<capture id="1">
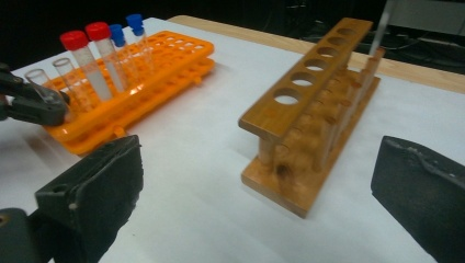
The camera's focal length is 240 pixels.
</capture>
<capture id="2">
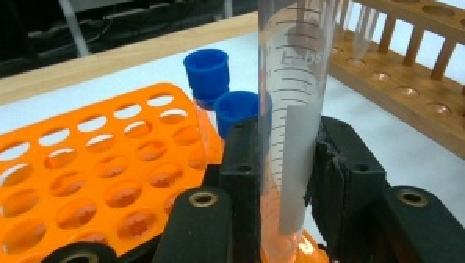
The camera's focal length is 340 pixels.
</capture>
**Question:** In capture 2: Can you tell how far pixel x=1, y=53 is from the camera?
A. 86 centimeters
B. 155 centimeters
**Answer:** B

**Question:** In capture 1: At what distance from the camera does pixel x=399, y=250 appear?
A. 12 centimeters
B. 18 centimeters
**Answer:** B

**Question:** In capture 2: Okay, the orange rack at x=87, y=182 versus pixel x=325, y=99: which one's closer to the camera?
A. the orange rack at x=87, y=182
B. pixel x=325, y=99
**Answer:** A

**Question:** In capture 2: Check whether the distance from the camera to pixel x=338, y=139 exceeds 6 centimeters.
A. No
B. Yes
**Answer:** B

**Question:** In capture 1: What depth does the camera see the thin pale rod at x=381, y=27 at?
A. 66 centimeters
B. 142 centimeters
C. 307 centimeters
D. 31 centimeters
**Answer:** B

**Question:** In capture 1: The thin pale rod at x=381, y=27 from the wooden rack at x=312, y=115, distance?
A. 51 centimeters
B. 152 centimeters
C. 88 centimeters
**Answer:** B

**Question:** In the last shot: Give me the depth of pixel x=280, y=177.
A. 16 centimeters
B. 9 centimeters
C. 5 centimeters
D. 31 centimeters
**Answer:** B

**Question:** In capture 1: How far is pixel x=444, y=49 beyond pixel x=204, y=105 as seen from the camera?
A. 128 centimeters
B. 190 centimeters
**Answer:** A

